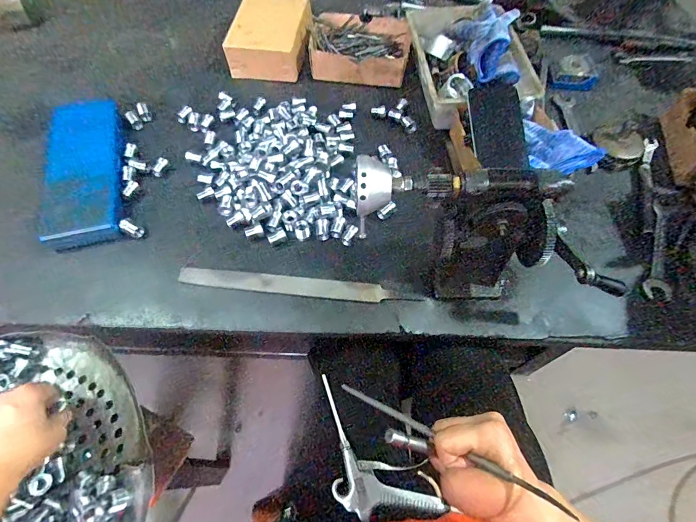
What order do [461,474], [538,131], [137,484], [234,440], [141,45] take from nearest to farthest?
1. [461,474]
2. [137,484]
3. [538,131]
4. [141,45]
5. [234,440]

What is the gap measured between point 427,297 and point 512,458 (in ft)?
0.711

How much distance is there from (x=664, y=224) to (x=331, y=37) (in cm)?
61.1

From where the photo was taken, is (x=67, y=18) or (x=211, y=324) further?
(x=67, y=18)

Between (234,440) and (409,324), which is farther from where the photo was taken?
(234,440)

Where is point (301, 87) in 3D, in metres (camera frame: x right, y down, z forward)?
(-0.083, -0.306, 0.674)

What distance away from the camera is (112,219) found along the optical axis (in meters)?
0.509

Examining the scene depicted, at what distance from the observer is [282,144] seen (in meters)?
0.534

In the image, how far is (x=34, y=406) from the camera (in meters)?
0.377

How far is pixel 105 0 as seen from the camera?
0.782m

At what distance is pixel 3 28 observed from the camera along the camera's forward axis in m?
0.723

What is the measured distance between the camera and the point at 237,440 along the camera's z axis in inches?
36.13

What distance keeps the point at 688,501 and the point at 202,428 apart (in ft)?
3.982

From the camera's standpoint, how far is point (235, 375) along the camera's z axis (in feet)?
3.141

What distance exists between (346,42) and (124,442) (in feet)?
2.279

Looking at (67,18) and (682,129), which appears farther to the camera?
(67,18)

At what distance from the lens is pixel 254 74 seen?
2.183ft

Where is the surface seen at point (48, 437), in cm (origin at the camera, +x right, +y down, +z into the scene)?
(-30.4, 18.0, 38.5)

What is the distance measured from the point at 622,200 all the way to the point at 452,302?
0.319 m

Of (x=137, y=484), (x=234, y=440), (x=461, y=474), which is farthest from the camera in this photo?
(x=234, y=440)

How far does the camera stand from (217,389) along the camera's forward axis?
938 millimetres

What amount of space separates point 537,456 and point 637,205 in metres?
0.381

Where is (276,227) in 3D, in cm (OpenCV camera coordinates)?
(-9.4, -4.4, 50.0)
